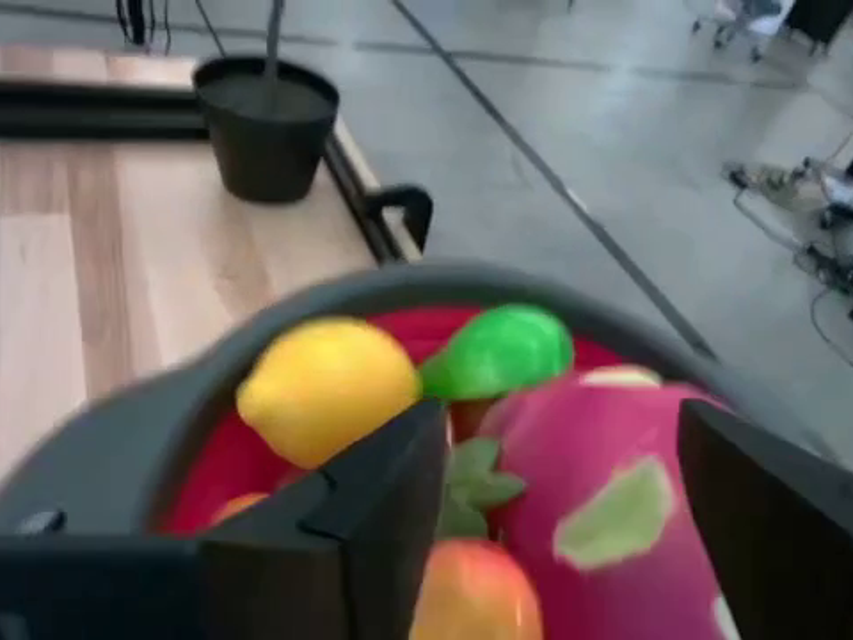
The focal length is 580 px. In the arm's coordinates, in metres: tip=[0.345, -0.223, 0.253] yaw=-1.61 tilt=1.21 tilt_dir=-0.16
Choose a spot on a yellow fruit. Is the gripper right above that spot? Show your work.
Yellow fruit: at (326, 386)
Spot straight below the gripper: (504, 522)
Offset right in the picture ≈ -0.048 m
Offset up in the picture ≈ 0.035 m
Picture right, in the arm's axes = (cos(yaw), sin(yaw)) = (cos(-1.61), sin(-1.61)) = (-0.039, -0.999)
Picture up, in the arm's axes = (-sin(yaw), cos(yaw)) = (0.999, -0.039)
Move = offset right × picture right + offset up × picture up = -0.048 × (-0.039, -0.999) + 0.035 × (0.999, -0.039) = (0.037, 0.047) m
Goal = tip + move = (0.345, -0.223) + (0.037, 0.047) = (0.382, -0.176) m
Distance to move = √(0.037² + 0.047²) = 0.060 m
Lined up (within 0.02 m)? 0.060 ≥ 0.02, so no
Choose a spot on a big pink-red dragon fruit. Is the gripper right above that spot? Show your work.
Big pink-red dragon fruit: at (606, 489)
Spot straight below the gripper: (504, 522)
Offset right in the picture ≈ 0.019 m
Offset up in the picture ≈ 0.002 m
Picture right, in the arm's axes = (cos(yaw), sin(yaw)) = (cos(-1.61), sin(-1.61)) = (-0.039, -0.999)
Picture up, in the arm's axes = (-sin(yaw), cos(yaw)) = (0.999, -0.039)
Move = offset right × picture right + offset up × picture up = 0.019 × (-0.039, -0.999) + 0.002 × (0.999, -0.039) = (0.001, -0.019) m
Goal = tip + move = (0.345, -0.223) + (0.001, -0.019) = (0.346, -0.242) m
Distance to move = √(0.001² + (-0.019)²) = 0.019 m
Lined up (within 0.02 m)? 0.019 < 0.02, so yes
